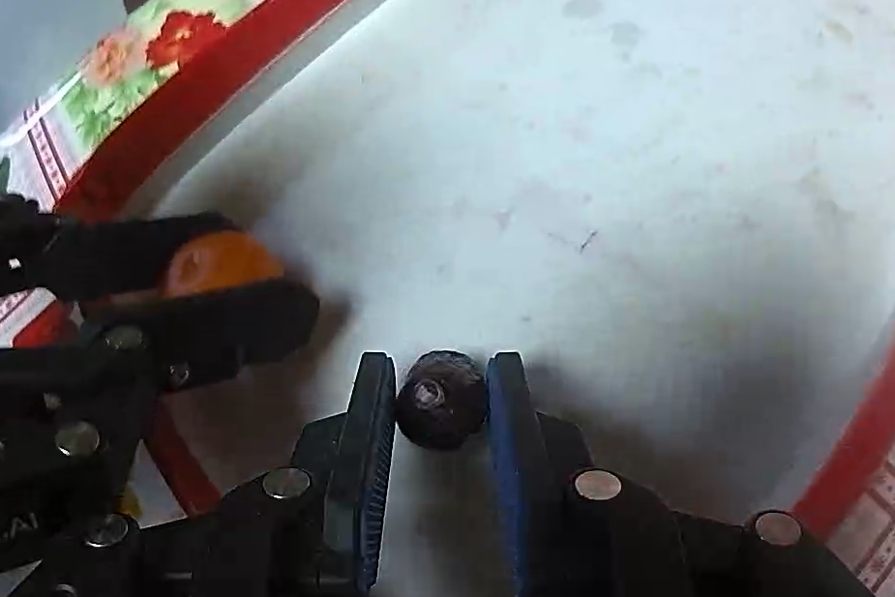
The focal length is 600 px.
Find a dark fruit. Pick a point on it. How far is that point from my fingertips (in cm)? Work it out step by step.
Where the fingertips would meet: pixel (437, 381), depth ≈ 12.9 cm
Dark fruit: pixel (441, 415), depth ≈ 11.6 cm
Forward = object depth - fingertip depth = 11.6 - 12.9 = -1.3 cm
Right of the fingertips ≈ 0.1 cm
Down from the fingertips ≈ 0.4 cm
Total distance = sqrt(forward^2 + right^2 + down^2) = sqrt((-1.3)^2 + 0.1^2 + 0.4^2) = 1.4 cm
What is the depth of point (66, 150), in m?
0.208
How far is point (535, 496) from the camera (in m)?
0.077
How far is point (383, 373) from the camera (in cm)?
11.3
